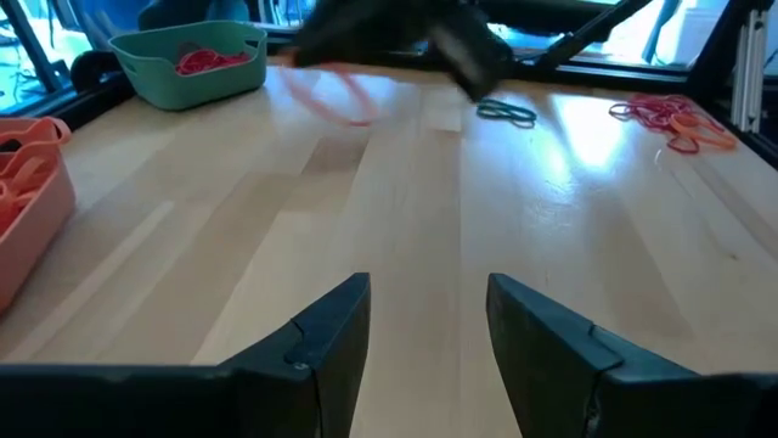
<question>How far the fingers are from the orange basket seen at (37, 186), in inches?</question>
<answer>Around 11.2 in.</answer>
